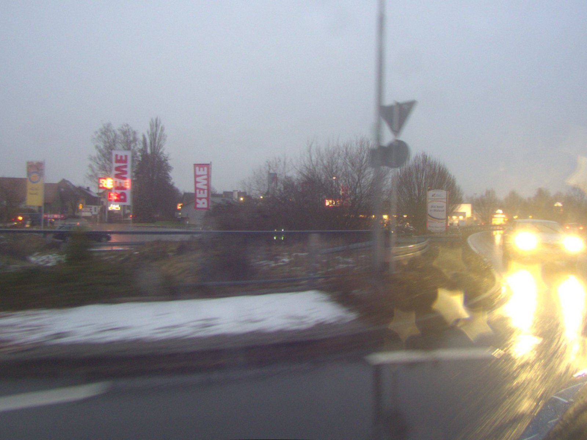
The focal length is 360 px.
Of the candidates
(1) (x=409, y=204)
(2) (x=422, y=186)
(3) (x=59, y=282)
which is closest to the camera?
(3) (x=59, y=282)

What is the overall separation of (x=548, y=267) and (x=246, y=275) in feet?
34.0

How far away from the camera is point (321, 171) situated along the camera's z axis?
2021 centimetres

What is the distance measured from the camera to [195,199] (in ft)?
104

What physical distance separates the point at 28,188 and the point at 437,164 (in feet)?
124

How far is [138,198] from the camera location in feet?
233

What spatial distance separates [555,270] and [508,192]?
69.2 m

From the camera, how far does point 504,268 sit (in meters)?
11.3

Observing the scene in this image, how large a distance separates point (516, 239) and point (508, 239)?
8.12ft

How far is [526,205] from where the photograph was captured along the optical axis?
7087 centimetres

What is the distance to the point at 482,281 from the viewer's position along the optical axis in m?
7.18

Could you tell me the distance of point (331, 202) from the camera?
2218 cm

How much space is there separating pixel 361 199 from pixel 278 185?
5218mm

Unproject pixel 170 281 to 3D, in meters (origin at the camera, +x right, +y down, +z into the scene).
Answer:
(-5.01, 2.40, 14.49)

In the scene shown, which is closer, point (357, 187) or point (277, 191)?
point (277, 191)

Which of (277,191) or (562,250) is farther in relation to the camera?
(277,191)

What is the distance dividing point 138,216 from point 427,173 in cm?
5676

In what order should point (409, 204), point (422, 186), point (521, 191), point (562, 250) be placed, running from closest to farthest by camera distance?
point (562, 250) < point (409, 204) < point (422, 186) < point (521, 191)

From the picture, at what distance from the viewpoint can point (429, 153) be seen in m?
34.5

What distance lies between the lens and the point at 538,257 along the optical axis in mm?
13190

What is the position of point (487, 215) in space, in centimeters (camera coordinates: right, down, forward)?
(3280, -74, 6404)

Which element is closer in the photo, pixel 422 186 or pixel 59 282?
pixel 59 282

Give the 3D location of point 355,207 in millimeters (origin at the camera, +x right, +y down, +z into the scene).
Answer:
(3852, -752, 23073)
